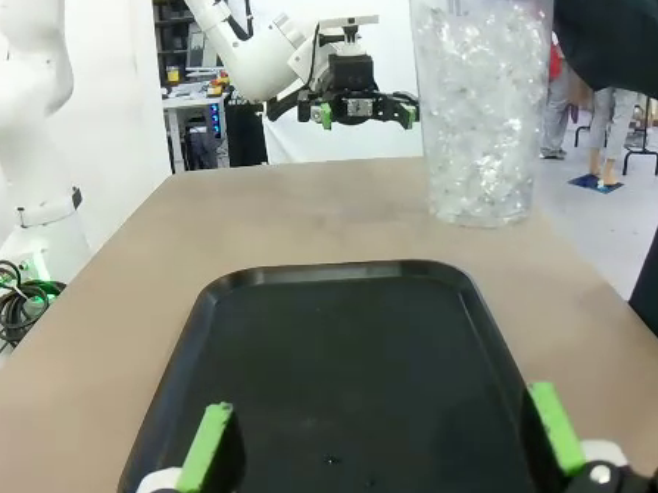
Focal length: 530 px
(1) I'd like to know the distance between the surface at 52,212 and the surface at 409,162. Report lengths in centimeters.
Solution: 61.4
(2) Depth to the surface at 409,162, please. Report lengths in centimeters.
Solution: 91.9
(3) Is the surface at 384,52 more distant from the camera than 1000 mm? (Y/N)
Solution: Y
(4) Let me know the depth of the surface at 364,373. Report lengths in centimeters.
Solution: 39.3
